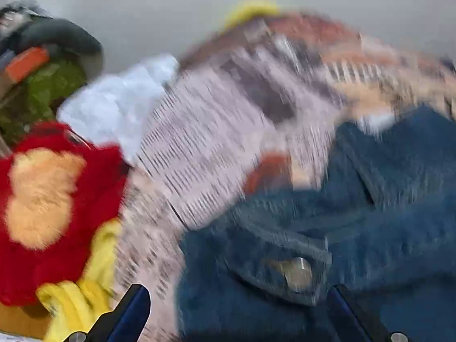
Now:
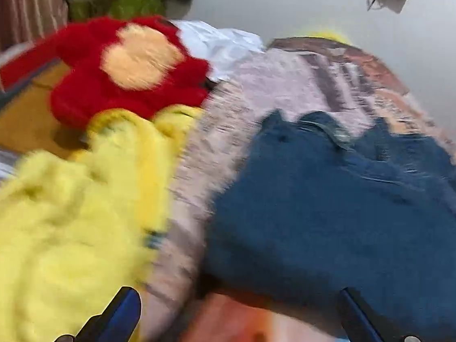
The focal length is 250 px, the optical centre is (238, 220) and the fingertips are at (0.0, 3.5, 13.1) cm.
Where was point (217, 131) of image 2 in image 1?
[143, 266]
